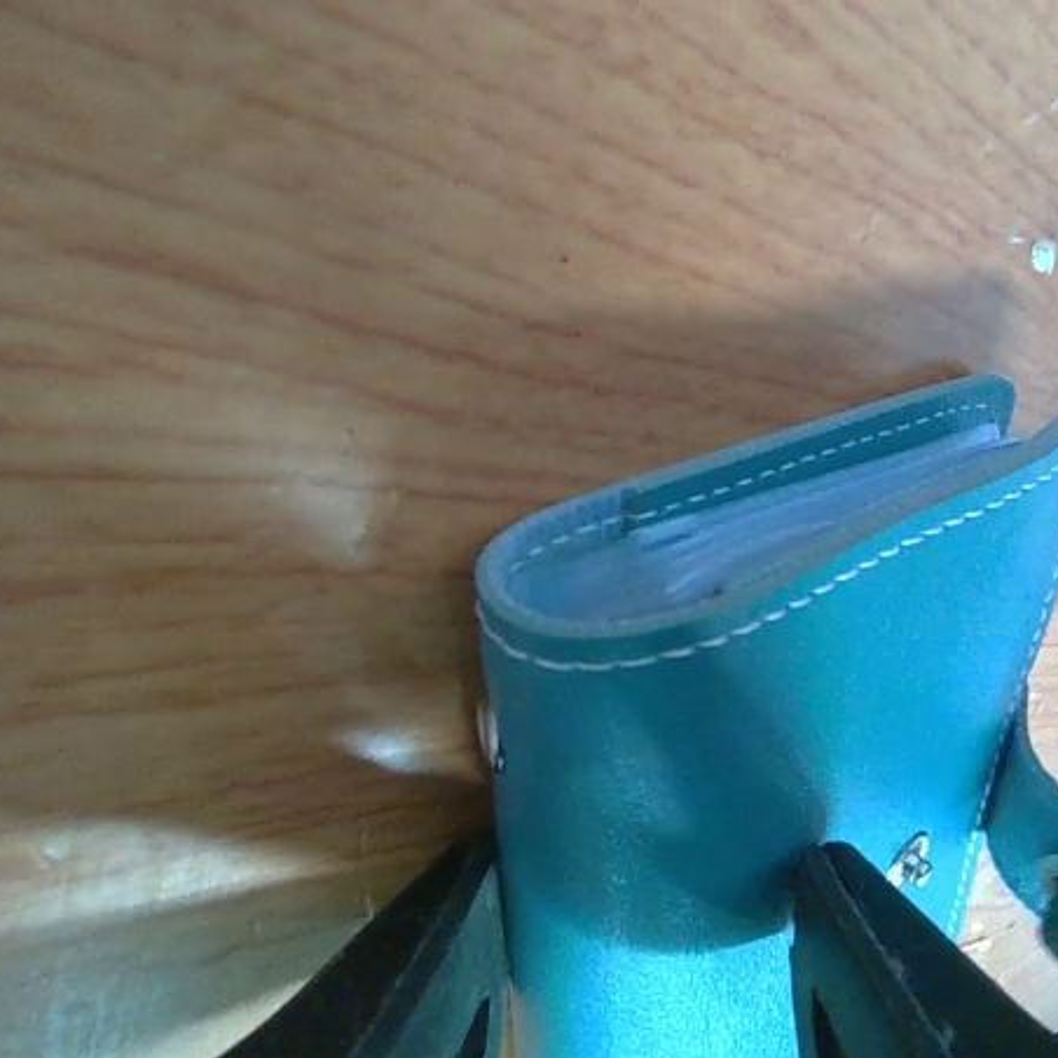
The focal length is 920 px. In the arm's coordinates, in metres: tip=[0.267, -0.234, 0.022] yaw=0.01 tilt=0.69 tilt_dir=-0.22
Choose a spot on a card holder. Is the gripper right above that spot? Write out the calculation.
Card holder: at (761, 649)
Spot straight below the gripper: (644, 899)
Gap right in the picture ≈ 0.005 m
Gap up in the picture ≈ 0.035 m
Picture right, in the arm's axes = (cos(yaw), sin(yaw)) = (cos(0.01), sin(0.01)) = (1.000, 0.010)
Picture up, in the arm's axes = (-sin(yaw), cos(yaw)) = (-0.010, 1.000)
Move = gap right · picture right + gap up · picture up = 0.005 · (1.000, 0.010) + 0.035 · (-0.010, 1.000) = (0.005, 0.035) m
Target = tip + move = (0.267, -0.234) + (0.005, 0.035) = (0.272, -0.199) m
Distance to move = √(0.005² + 0.035²) = 0.035 m
Lined up (within 0.02 m)? 0.035 ≥ 0.02, so no
